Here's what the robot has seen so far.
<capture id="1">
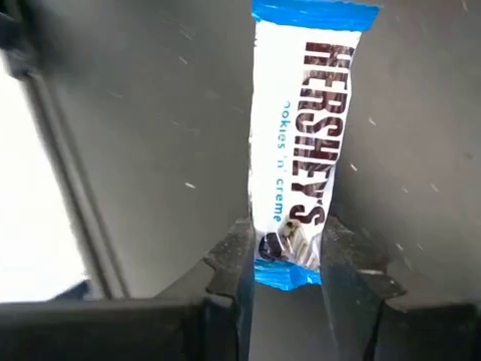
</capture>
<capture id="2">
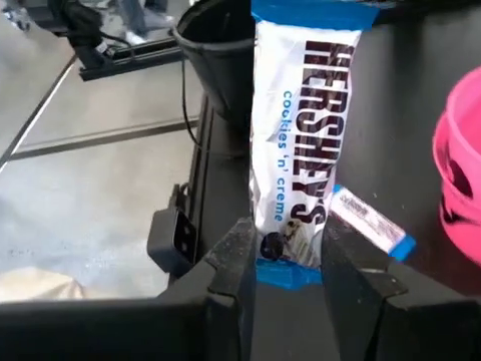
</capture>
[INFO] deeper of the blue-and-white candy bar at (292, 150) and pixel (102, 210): pixel (102, 210)
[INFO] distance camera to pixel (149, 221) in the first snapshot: 7.1 in
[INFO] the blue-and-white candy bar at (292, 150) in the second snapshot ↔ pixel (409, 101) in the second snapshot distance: 14.9 in
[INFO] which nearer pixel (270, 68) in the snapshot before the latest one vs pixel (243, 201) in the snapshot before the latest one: pixel (270, 68) in the snapshot before the latest one
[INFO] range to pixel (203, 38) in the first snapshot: 7.1 in
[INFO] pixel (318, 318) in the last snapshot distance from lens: 10.3 in
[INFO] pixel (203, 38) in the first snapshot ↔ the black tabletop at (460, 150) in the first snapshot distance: 5.6 in
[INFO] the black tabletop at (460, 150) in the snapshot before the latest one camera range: 5.3 in
